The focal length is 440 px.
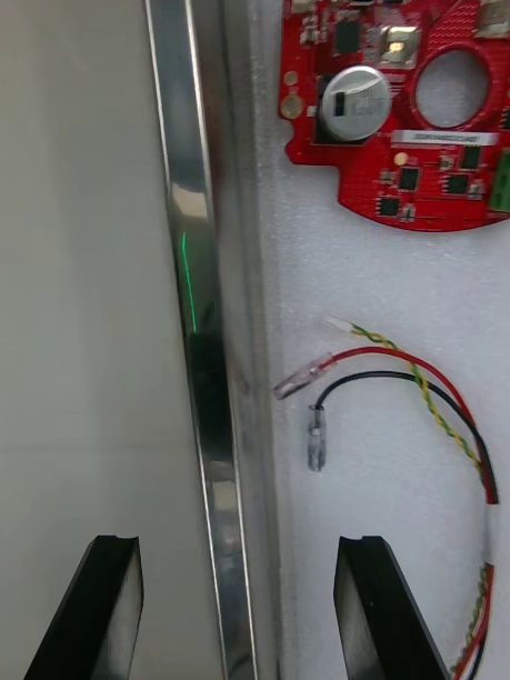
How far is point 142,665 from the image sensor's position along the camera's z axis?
0.192m

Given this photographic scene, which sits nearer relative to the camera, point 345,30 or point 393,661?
point 393,661

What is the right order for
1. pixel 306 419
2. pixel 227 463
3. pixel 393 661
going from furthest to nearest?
pixel 306 419, pixel 227 463, pixel 393 661

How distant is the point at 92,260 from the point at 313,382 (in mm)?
84

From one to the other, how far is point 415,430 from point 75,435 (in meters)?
0.122

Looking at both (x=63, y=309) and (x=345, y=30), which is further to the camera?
(x=63, y=309)

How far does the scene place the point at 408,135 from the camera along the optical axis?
11.9 cm

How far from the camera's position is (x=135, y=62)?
0.418 ft

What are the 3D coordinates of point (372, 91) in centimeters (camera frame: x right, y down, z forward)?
(2.7, -5.8, 10.2)

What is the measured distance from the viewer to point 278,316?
0.459 ft

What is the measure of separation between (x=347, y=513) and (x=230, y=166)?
0.399 ft

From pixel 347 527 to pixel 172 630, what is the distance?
3.65 inches

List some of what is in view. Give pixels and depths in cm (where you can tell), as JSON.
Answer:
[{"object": "board", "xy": [411, 103], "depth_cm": 11.6}, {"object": "cable", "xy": [418, 367]}, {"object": "tray", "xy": [195, 315], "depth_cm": 11.5}]

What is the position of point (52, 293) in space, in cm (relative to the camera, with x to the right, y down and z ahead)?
(-7.0, -1.6, 14.8)

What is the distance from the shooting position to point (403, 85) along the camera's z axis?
115 millimetres

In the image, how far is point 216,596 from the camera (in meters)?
0.138

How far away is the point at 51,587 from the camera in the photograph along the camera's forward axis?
0.184 meters

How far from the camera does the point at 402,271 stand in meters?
0.134
